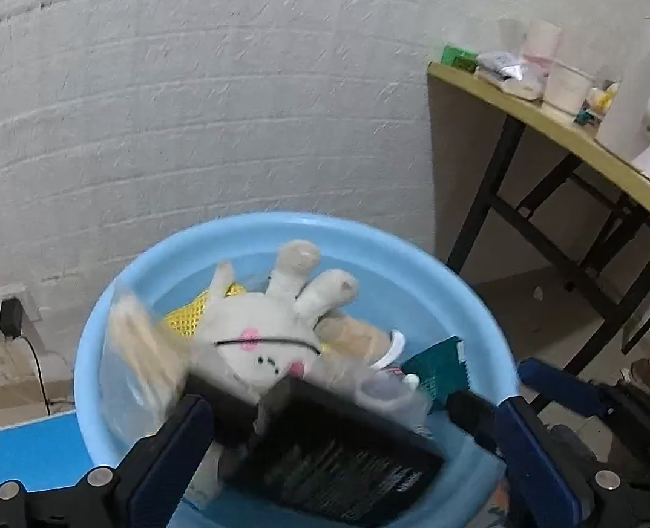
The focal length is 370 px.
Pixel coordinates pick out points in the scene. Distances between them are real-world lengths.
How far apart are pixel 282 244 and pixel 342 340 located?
0.091 metres

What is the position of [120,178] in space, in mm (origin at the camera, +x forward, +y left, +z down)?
(524, 330, -143)

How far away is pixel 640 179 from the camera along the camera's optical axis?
0.985 ft

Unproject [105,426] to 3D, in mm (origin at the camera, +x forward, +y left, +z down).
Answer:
(139, 105, 73)

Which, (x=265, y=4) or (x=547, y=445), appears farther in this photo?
(x=265, y=4)

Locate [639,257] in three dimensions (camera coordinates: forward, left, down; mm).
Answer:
(1199, -1370, -64)

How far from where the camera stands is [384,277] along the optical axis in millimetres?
286

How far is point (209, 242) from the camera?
267 millimetres

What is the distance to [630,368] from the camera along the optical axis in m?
1.038

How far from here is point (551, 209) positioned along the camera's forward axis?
1.045m

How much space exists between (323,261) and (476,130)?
2.072 ft

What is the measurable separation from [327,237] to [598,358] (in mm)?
1308

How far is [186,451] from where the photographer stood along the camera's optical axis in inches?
3.42

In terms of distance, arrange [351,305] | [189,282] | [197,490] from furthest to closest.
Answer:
[351,305]
[189,282]
[197,490]

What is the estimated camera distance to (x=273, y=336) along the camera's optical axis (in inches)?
7.09

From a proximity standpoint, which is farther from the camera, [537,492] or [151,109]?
[151,109]

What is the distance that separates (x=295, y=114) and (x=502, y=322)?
969 millimetres

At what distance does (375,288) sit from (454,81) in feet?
1.501

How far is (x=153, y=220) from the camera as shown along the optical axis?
599mm

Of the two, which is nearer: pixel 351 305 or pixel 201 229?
pixel 201 229

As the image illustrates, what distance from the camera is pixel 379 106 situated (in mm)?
629

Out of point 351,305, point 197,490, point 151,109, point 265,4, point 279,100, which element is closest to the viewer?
point 197,490

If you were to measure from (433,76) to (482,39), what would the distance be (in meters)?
0.144
